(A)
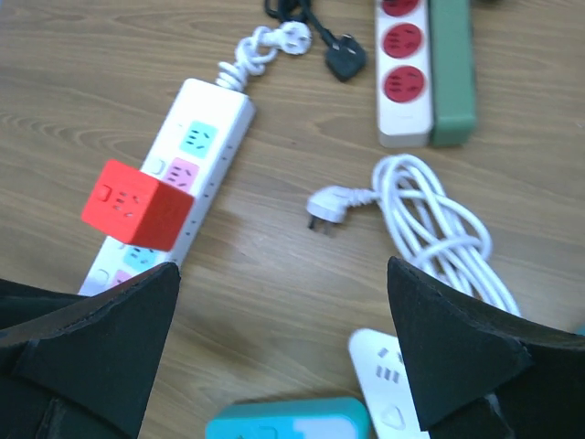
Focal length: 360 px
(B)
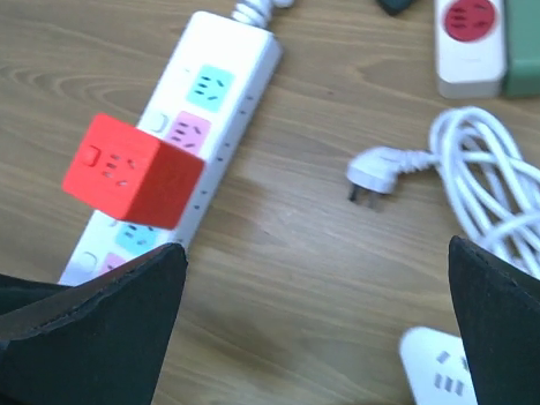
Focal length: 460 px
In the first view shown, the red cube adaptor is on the left.
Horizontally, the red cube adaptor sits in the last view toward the left.
